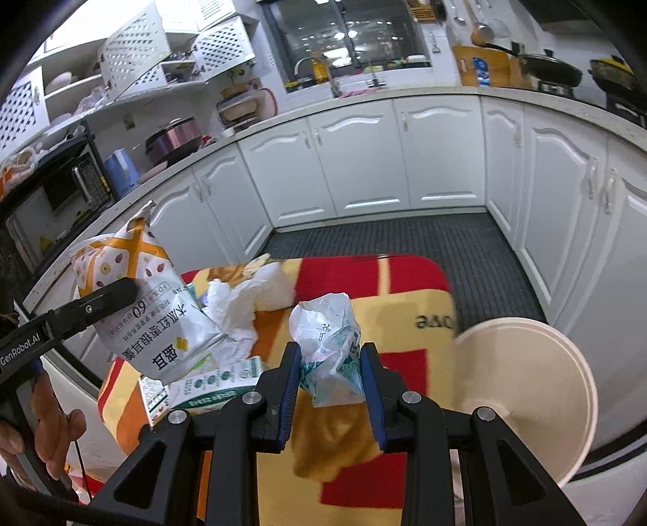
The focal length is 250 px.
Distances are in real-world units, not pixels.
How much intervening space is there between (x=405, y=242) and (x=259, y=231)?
0.873 meters

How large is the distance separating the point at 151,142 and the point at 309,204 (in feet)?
3.354

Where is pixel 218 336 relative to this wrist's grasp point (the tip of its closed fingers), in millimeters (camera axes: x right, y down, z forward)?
(-70, -5, 17)

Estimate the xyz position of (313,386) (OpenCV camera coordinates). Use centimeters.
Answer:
(-0.5, 4.5, 10.8)

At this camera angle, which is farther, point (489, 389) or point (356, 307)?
point (489, 389)

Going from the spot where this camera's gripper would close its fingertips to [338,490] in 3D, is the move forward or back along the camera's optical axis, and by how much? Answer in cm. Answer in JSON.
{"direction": "forward", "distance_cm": 2.7}

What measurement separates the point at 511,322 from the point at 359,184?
121.0 centimetres

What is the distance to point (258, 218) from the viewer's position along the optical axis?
1.481 metres

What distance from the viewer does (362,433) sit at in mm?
191

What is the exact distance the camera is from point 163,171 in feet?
2.485

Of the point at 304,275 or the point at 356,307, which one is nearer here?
the point at 356,307

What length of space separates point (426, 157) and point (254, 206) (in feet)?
3.409

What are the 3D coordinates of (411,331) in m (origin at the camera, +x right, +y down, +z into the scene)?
(0.093, 0.047, 0.255)

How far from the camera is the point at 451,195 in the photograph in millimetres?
1216

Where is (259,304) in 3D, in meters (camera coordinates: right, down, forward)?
(-0.091, 0.023, 0.336)

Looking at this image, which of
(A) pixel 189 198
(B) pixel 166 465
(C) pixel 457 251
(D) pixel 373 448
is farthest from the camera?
(C) pixel 457 251

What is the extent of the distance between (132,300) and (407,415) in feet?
0.522

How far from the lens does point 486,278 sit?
0.895m

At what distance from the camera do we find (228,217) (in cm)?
120.4

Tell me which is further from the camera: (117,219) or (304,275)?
(117,219)

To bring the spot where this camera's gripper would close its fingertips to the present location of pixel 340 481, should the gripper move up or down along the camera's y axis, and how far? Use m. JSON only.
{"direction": "down", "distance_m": 0.126}

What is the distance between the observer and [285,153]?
125.1 centimetres

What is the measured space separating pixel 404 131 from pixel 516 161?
584 mm

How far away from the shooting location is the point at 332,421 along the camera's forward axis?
0.207 m

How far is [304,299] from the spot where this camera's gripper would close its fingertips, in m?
0.215

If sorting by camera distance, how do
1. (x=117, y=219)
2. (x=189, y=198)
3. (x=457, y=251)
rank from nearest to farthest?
1. (x=117, y=219)
2. (x=189, y=198)
3. (x=457, y=251)

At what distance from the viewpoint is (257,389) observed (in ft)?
0.267
